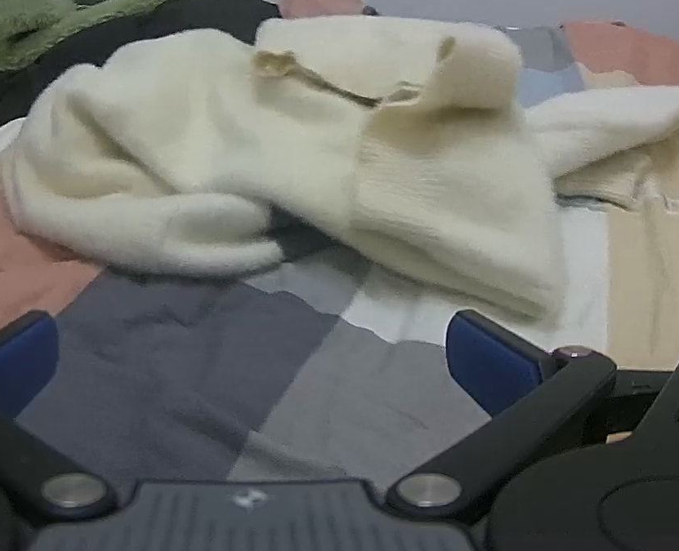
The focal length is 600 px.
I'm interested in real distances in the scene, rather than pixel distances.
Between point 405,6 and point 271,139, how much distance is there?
153.9 centimetres

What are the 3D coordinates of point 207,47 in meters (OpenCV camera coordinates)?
(-0.109, -0.191, 0.475)

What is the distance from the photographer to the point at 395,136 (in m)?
0.37

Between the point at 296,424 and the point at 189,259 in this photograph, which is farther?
the point at 189,259

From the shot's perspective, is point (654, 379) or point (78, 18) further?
point (78, 18)

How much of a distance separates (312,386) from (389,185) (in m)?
0.13

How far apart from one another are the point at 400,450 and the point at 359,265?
0.462 feet

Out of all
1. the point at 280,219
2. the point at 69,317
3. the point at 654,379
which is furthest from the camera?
the point at 280,219

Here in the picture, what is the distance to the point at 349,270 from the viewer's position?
39.2 cm

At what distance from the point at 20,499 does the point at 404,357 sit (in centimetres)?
29.0

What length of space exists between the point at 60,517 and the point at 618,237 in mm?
443

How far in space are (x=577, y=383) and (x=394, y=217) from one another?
271 mm

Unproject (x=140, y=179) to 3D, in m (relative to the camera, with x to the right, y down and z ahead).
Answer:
(-0.143, -0.068, 0.415)

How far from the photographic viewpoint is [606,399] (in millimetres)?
89

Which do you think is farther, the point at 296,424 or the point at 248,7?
the point at 248,7

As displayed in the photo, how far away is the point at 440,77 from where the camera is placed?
34.6cm

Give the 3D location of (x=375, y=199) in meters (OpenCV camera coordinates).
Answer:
(0.022, -0.045, 0.358)

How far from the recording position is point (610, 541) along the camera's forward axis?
0.05 metres

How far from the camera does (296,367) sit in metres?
0.33

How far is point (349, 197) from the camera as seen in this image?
370mm

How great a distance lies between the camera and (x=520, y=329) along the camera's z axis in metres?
0.36

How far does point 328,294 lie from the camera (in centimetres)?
37.6

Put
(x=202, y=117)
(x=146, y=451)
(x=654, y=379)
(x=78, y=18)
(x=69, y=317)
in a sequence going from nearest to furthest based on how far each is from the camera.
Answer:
(x=654, y=379) → (x=146, y=451) → (x=69, y=317) → (x=202, y=117) → (x=78, y=18)
